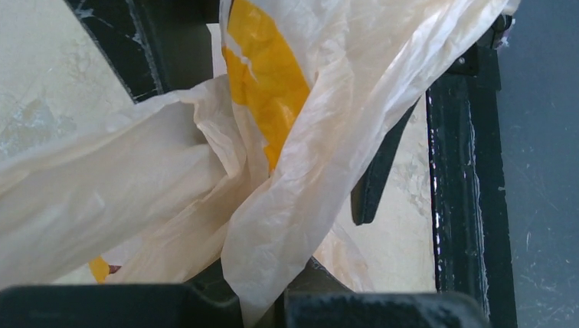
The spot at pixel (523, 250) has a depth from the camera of 425 mm.
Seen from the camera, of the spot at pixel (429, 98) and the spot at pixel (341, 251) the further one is the spot at pixel (429, 98).
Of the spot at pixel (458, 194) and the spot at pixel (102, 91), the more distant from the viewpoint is the spot at pixel (458, 194).
